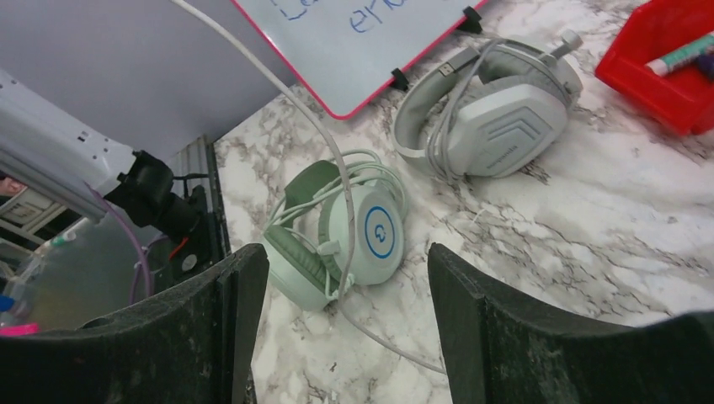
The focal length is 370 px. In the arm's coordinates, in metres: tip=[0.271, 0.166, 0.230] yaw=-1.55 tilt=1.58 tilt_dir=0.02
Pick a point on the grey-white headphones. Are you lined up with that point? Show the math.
Grey-white headphones: at (502, 121)
Going straight down, the gripper lands at: (465, 384)
Offset right in the picture ~ 0.090 m
Offset up in the picture ~ 0.194 m
Picture right, in the arm's axes = (cos(yaw), sin(yaw)) = (cos(-1.55), sin(-1.55)) = (0.021, -1.000)
Picture up, in the arm's axes = (-sin(yaw), cos(yaw)) = (1.000, 0.021)
Move = offset right * picture right + offset up * picture up = 0.090 * (0.021, -1.000) + 0.194 * (1.000, 0.021) = (0.196, -0.086) m
Goal = tip + move = (0.271, 0.166) + (0.196, -0.086) = (0.467, 0.080) m
Distance to move = sqrt(0.196**2 + (-0.086)**2) = 0.214 m
Lined up (within 0.02 m)? 0.214 >= 0.02, so no
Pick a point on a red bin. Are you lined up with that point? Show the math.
Red bin: at (668, 23)
Going straight down, the gripper lands at: (465, 384)
Offset right in the picture ~ 0.269 m
Offset up in the picture ~ 0.287 m
Picture right, in the arm's axes = (cos(yaw), sin(yaw)) = (cos(-1.55), sin(-1.55)) = (0.021, -1.000)
Picture up, in the arm's axes = (-sin(yaw), cos(yaw)) = (1.000, 0.021)
Move = offset right * picture right + offset up * picture up = 0.269 * (0.021, -1.000) + 0.287 * (1.000, 0.021) = (0.293, -0.263) m
Goal = tip + move = (0.271, 0.166) + (0.293, -0.263) = (0.564, -0.097) m
Distance to move = sqrt(0.293**2 + (-0.263)**2) = 0.394 m
Lined up (within 0.02 m)? 0.394 >= 0.02, so no
